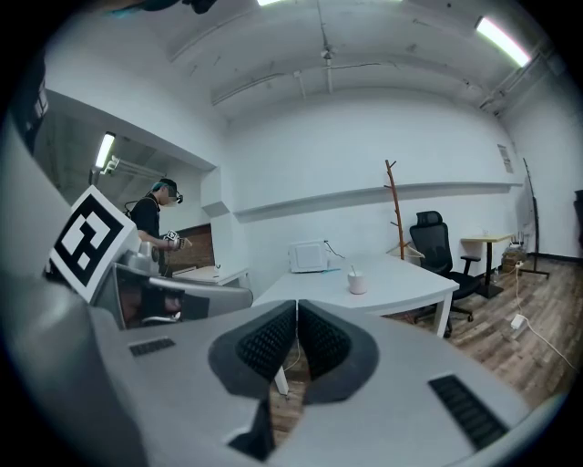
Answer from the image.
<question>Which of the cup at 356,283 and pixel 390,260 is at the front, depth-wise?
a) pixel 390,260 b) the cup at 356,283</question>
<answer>b</answer>
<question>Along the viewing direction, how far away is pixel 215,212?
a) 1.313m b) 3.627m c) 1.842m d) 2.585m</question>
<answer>c</answer>
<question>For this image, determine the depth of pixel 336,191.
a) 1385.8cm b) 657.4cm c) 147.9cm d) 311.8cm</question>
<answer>c</answer>
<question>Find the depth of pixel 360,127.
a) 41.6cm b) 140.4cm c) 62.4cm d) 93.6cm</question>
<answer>b</answer>
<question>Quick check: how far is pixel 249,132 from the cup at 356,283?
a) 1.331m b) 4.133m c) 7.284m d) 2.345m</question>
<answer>d</answer>
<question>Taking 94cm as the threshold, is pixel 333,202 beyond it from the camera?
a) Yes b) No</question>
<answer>a</answer>
